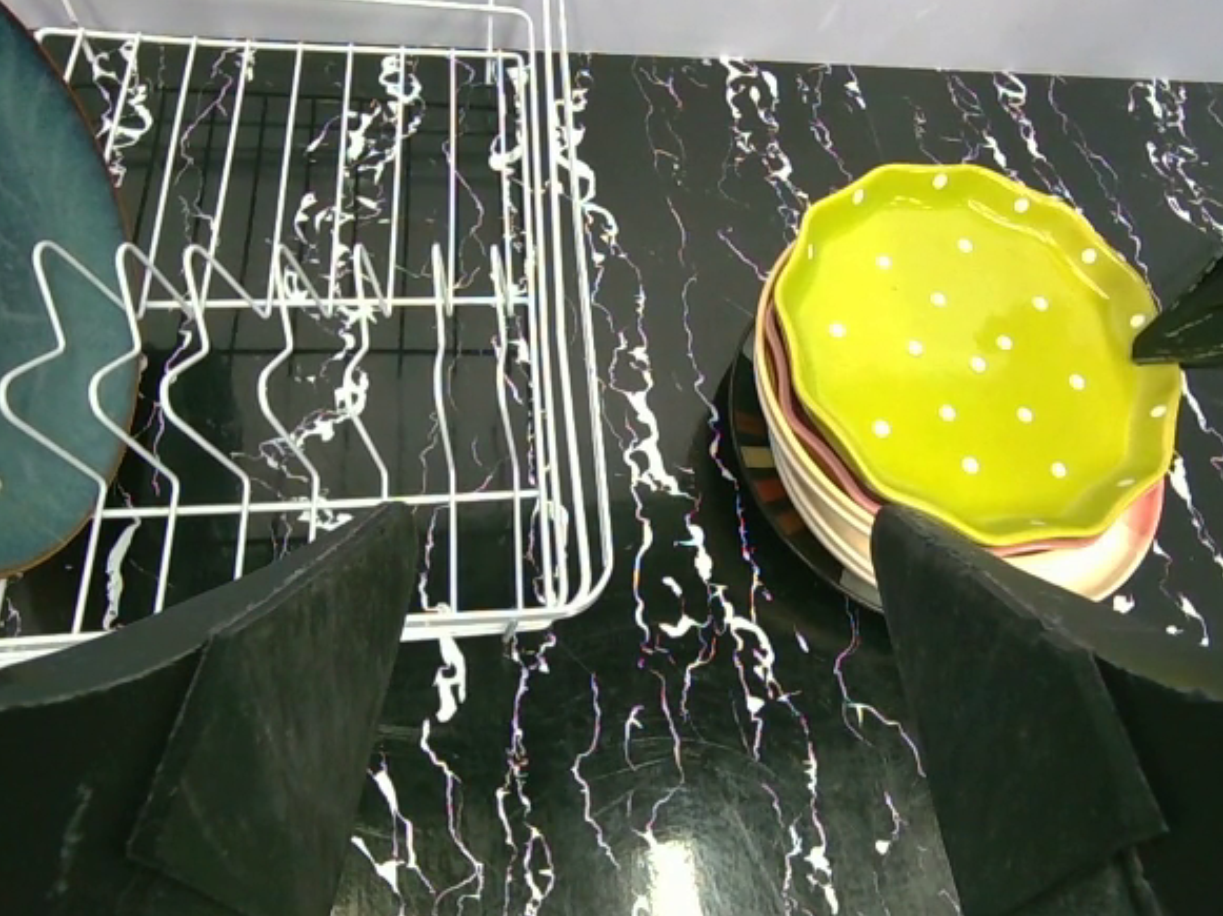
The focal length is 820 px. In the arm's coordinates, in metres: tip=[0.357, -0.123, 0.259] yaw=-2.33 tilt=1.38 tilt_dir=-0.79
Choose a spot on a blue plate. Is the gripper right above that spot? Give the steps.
Blue plate: pixel (47, 180)
Going straight down, the gripper lands at: (555, 735)
Offset right in the image ≈ -0.232 m
Offset up in the image ≈ 0.195 m
Image right, in the arm's axes = (cos(yaw), sin(yaw)) = (cos(-2.33), sin(-2.33)) = (-0.688, -0.725)
Image up, in the arm's axes = (-sin(yaw), cos(yaw)) = (0.725, -0.688)
Move = offset right * image right + offset up * image up = -0.232 * (-0.688, -0.725) + 0.195 * (0.725, -0.688) = (0.301, 0.034) m
Goal = tip + move = (0.357, -0.123) + (0.301, 0.034) = (0.658, -0.089) m
Distance to move = sqrt(0.301^2 + 0.034^2) = 0.303 m
Lined up (within 0.02 m)? 0.303 >= 0.02, so no
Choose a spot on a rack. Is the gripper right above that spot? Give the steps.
Rack: pixel (350, 295)
Going straight down, the gripper lands at: (555, 735)
Offset right in the image ≈ -0.128 m
Offset up in the image ≈ 0.221 m
Image right, in the arm's axes = (cos(yaw), sin(yaw)) = (cos(-2.33), sin(-2.33)) = (-0.688, -0.725)
Image up, in the arm's axes = (-sin(yaw), cos(yaw)) = (0.725, -0.688)
Move = offset right * image right + offset up * image up = -0.128 * (-0.688, -0.725) + 0.221 * (0.725, -0.688) = (0.248, -0.059) m
Goal = tip + move = (0.357, -0.123) + (0.248, -0.059) = (0.605, -0.182) m
Distance to move = sqrt(0.248^2 + (-0.059)^2) = 0.255 m
Lined up (within 0.02 m)? 0.255 >= 0.02, so no
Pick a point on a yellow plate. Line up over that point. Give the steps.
Yellow plate: pixel (958, 316)
Going straight down, the gripper lands at: (555, 735)
Offset right in the image ≈ 0.171 m
Offset up in the image ≈ 0.180 m
Image right, in the arm's axes = (cos(yaw), sin(yaw)) = (cos(-2.33), sin(-2.33)) = (-0.688, -0.725)
Image up, in the arm's axes = (-sin(yaw), cos(yaw)) = (0.725, -0.688)
Move = offset right * image right + offset up * image up = 0.171 * (-0.688, -0.725) + 0.180 * (0.725, -0.688) = (0.013, -0.248) m
Goal = tip + move = (0.357, -0.123) + (0.013, -0.248) = (0.370, -0.371) m
Distance to move = sqrt(0.013^2 + (-0.248)^2) = 0.248 m
Lined up already (within 0.02 m)? 0.248 >= 0.02, so no
